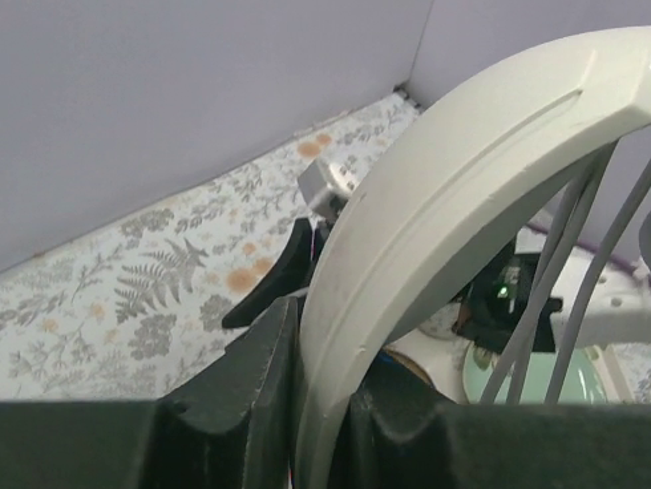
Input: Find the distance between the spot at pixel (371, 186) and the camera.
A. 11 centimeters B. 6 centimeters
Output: A
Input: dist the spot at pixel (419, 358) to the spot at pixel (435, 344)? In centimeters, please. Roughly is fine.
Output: 3 centimeters
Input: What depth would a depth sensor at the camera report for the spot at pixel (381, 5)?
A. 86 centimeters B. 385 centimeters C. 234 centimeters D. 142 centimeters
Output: A
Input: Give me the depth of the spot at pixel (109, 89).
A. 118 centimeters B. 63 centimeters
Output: B
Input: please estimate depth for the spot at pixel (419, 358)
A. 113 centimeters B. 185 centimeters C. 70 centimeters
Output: C
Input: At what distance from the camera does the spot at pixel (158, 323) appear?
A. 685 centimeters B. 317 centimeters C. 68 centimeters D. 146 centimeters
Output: C
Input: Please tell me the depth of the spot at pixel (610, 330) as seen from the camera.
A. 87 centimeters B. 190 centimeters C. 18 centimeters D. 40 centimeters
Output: D
